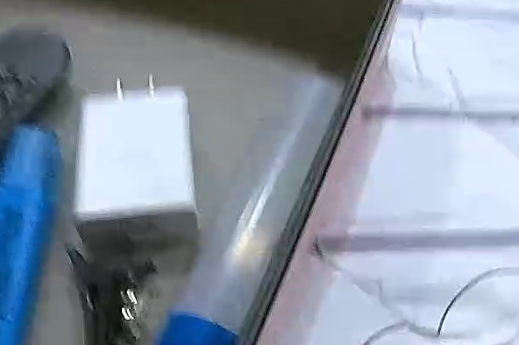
Query: Of the two upright gridlines in a rule-of-thirds overlay, which one, left or right, is closer to the white charger at pixel column 132, row 145?
[1] right
[2] left
Result: [2]
Query: For the quickest grab of the white charger at pixel column 132, row 145, should the gripper parked at the left or right edge of the picture be used?
[1] right
[2] left
Result: [2]
